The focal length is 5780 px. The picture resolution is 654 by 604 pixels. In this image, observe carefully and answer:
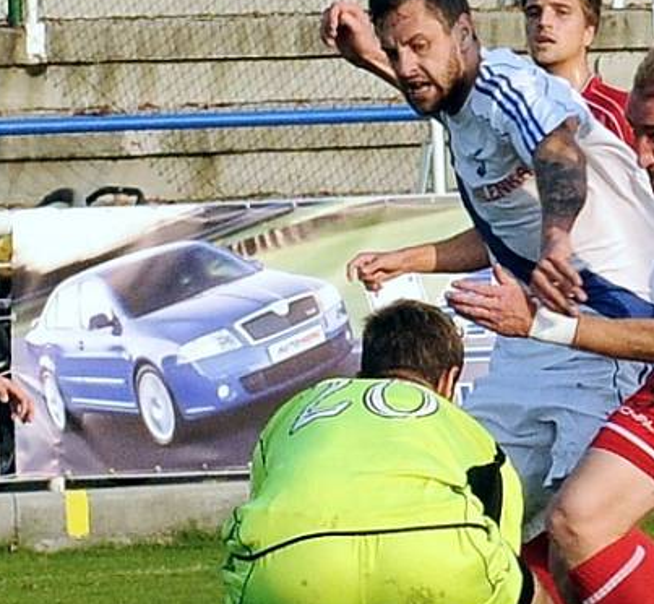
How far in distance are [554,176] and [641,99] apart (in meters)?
1.36

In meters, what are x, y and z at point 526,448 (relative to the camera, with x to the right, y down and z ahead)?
(0.56, 0.41, 16.22)

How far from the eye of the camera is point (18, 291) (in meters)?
30.0

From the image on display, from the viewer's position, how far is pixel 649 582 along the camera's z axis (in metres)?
14.6

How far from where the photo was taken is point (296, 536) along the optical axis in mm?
11079

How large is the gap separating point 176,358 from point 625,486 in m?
15.8

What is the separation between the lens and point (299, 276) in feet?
98.8

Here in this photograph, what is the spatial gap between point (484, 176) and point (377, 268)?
41 centimetres

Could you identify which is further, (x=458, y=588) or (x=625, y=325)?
(x=625, y=325)

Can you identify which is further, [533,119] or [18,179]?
[18,179]

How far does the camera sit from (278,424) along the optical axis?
11724 millimetres

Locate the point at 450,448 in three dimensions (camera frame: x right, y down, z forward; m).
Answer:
(0.24, 0.29, 11.40)

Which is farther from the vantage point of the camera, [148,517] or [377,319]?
[148,517]

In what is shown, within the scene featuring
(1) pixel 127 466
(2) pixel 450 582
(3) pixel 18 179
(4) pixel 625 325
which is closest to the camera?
(2) pixel 450 582

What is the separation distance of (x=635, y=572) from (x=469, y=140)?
1.27m

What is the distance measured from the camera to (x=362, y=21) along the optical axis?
15.1m

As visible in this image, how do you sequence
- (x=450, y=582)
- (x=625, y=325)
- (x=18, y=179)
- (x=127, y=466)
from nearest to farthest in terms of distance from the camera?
(x=450, y=582), (x=625, y=325), (x=127, y=466), (x=18, y=179)

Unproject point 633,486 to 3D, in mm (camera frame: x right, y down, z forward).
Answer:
(749, 450, 14116)

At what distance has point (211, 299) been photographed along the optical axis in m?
29.9

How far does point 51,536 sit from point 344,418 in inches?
762

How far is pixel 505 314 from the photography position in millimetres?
12442

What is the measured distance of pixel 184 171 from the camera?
1544 inches

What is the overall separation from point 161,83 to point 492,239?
25.1m
